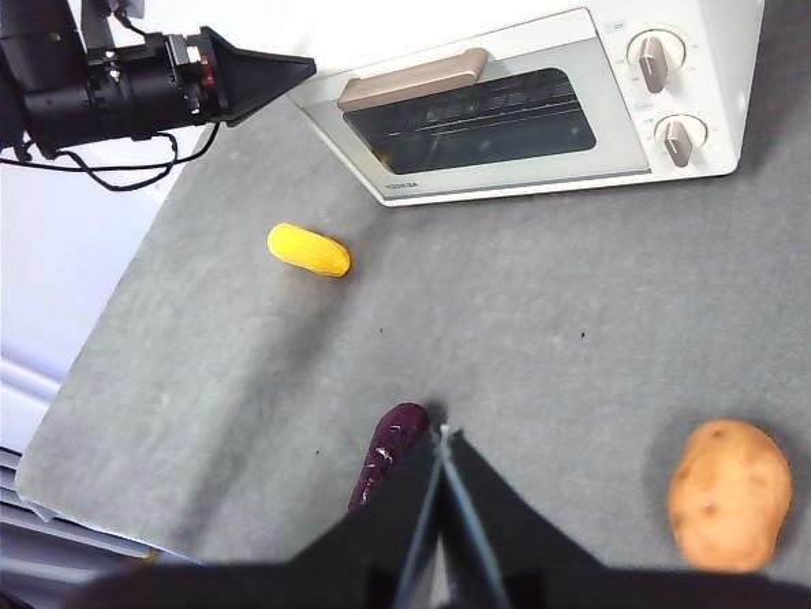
How much farther forward along the approach axis is the potato than the fingertips, in millimetres?
Answer:
175
Is the potato to the gripper's left or to its right?
Answer:
right
Using the camera on my hand, how far up or down is the potato from where I point, in millimetres?
Answer:
143 down
